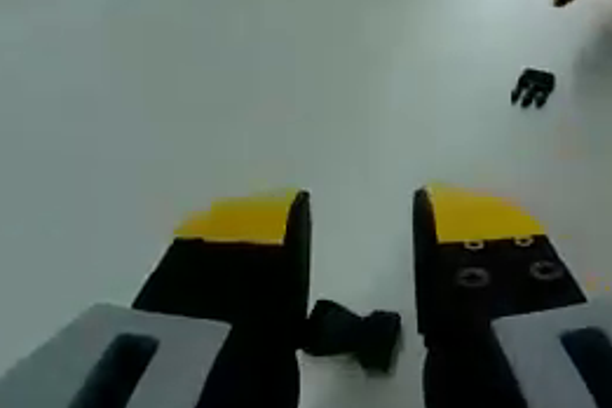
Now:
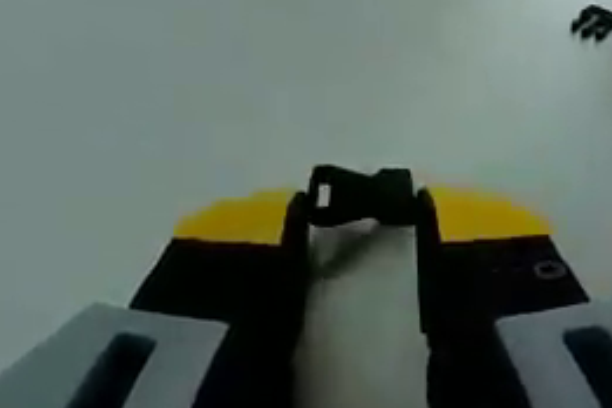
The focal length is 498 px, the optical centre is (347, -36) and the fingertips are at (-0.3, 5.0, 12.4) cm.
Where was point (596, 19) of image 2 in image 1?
[534, 85]
